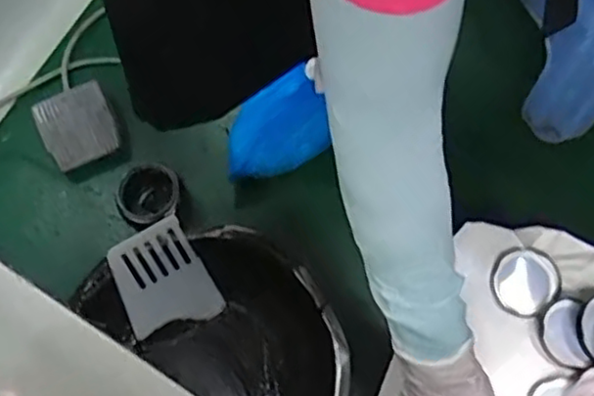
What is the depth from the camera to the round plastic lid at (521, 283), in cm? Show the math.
Edge pixels: (490, 283), (560, 283)
Physical size across the line of sight: about 6.9 cm
Size in pixels = 560 - 490 = 70 px
Focal length: about 680 px
Distance from the camera = focal length * physical size / size in pixels = 680 * 6.9 / 70 = 67.0 cm
